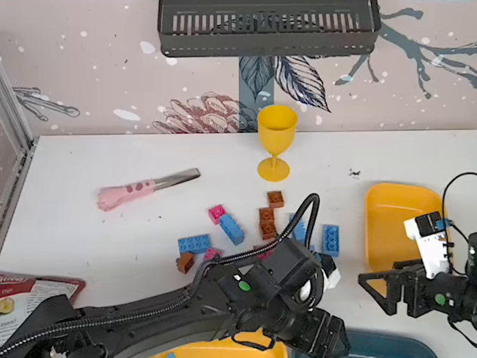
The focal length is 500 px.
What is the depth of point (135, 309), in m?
0.52
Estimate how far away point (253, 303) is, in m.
0.59
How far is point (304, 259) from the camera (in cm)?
64.8
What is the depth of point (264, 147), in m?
1.11
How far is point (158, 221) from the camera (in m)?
1.09
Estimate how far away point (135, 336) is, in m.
0.49
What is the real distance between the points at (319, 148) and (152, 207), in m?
0.43
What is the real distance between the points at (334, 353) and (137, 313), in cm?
34.8
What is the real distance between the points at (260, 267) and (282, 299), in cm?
6.6
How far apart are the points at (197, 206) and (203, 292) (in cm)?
54.3
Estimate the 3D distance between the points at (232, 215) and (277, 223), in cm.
10.0
